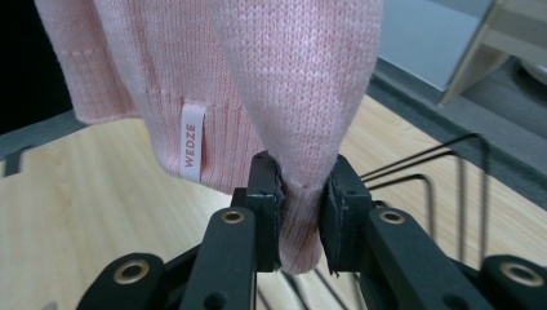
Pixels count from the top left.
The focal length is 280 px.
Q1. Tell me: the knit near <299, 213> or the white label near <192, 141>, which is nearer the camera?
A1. The knit

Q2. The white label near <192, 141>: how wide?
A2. 1.2 cm

